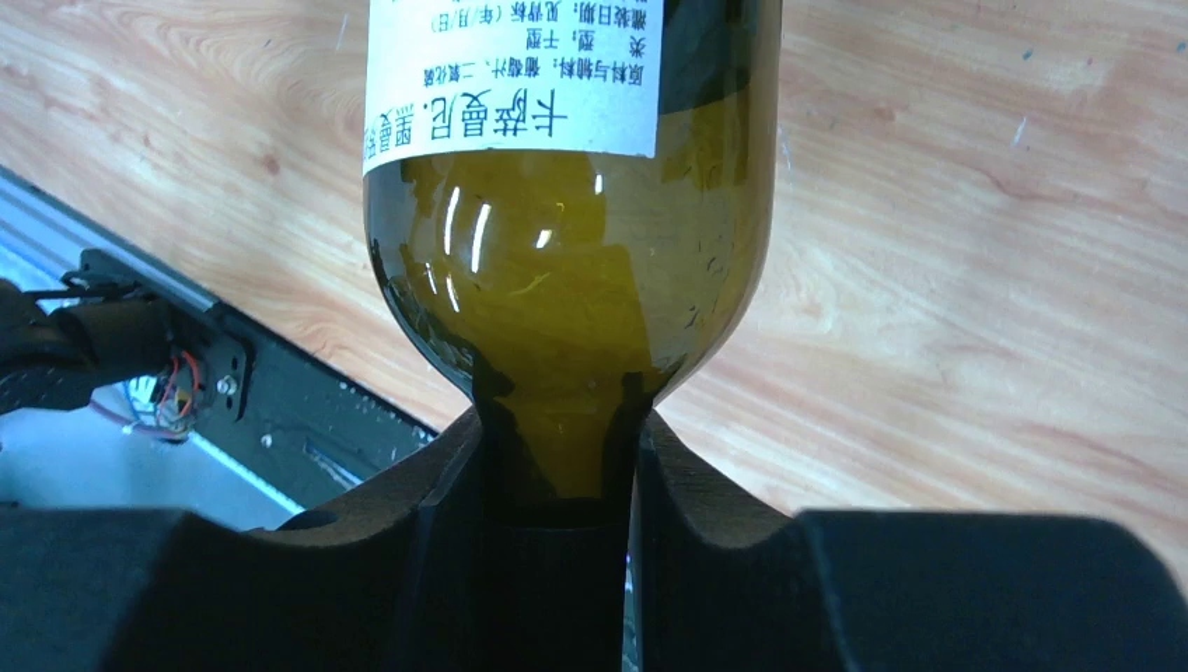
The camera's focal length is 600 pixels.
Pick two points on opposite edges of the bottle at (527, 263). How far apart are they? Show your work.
Actual size ≈ 6.8 cm
Edges: (373, 263), (761, 263)
Size in pixels = 761 - 373 = 388 px
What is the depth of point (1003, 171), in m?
0.244
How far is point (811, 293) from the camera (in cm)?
28.3
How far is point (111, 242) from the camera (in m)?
0.493
